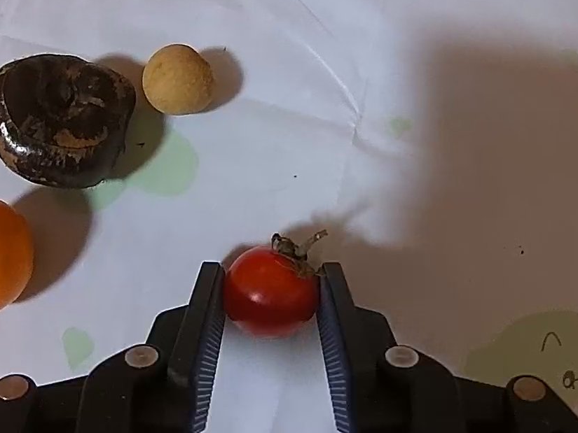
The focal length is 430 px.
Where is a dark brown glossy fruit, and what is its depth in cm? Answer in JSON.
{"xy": [59, 112], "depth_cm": 11.9}
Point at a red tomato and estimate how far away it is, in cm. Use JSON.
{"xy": [269, 282], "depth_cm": 11.0}
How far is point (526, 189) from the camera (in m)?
0.139
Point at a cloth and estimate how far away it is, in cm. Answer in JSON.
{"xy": [549, 143], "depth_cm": 14.5}
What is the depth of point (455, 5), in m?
0.167
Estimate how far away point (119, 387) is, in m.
0.069
